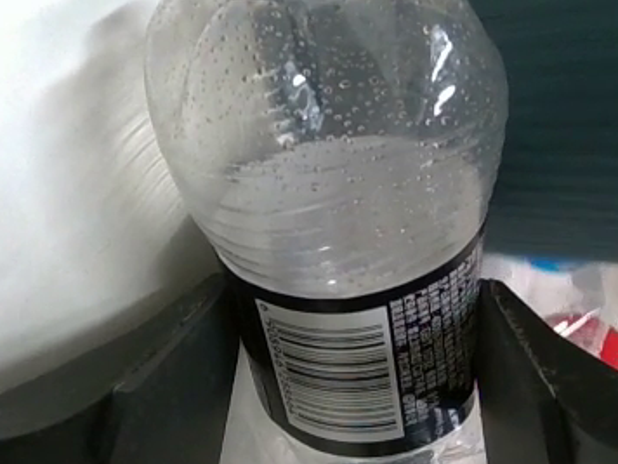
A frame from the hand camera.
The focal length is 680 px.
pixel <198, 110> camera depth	0.108 m.
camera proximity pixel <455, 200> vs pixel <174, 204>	Pixel <455, 200>.
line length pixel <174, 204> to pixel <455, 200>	0.054 m.
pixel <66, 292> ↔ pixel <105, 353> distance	0.016 m.
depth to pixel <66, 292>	0.113 m.
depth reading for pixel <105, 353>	0.103 m.
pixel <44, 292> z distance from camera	0.109 m.
